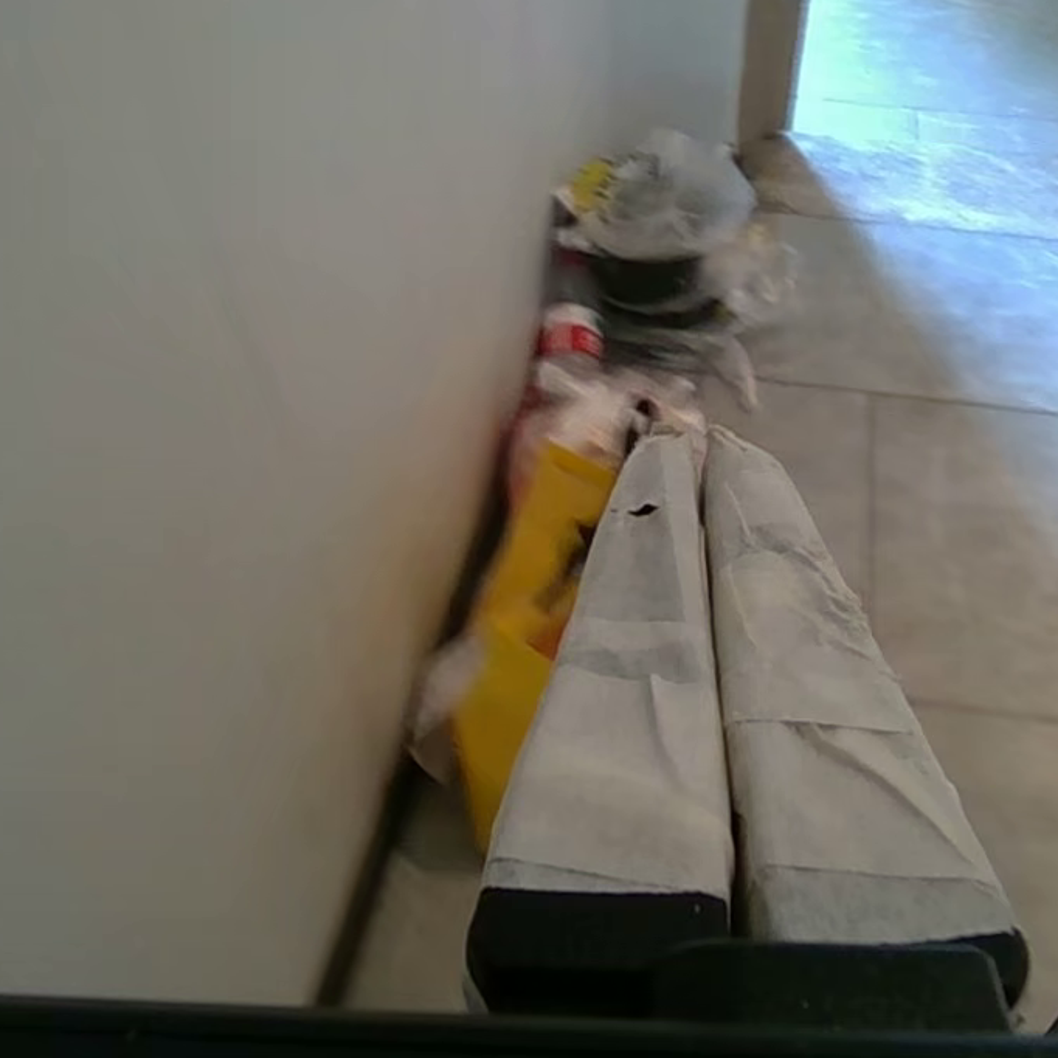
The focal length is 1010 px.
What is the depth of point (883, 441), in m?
1.100
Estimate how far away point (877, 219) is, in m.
1.406
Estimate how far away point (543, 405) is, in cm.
96.1
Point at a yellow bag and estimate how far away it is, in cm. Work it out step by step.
Location: (532, 574)
Endpoints: (464, 786), (575, 455)
Apparent span = sqrt((575 - 464)**2 + (786 - 455)**2) = 349 px
True span ~ 25.6 cm
Depth = focal length * true span / apparent span = 1010 * 25.6 / 349 = 74.1 cm
